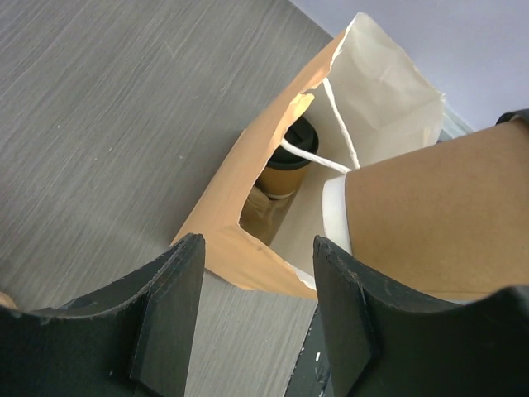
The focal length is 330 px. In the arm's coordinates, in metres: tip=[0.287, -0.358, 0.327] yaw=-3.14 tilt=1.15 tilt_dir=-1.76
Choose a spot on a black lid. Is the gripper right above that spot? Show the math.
Black lid: pixel (302, 136)
Where the gripper would land: (167, 264)
Offset right in the image ≈ 0.129 m
Offset up in the image ≈ 0.147 m
Image right, in the arm's axes = (cos(yaw), sin(yaw)) = (cos(-3.14), sin(-3.14)) = (-1.000, -0.002)
Image up, in the arm's axes = (-sin(yaw), cos(yaw)) = (0.002, -1.000)
Move = offset right × image right + offset up × image up = 0.129 × (-1.000, -0.002) + 0.147 × (0.002, -1.000) = (-0.129, -0.147) m
New position = tip + move = (0.287, -0.358) + (-0.129, -0.147) = (0.158, -0.505) m
Distance to move = √((-0.129)² + (-0.147)²) = 0.196 m
Lined up (within 0.02 m)? 0.196 ≥ 0.02, so no
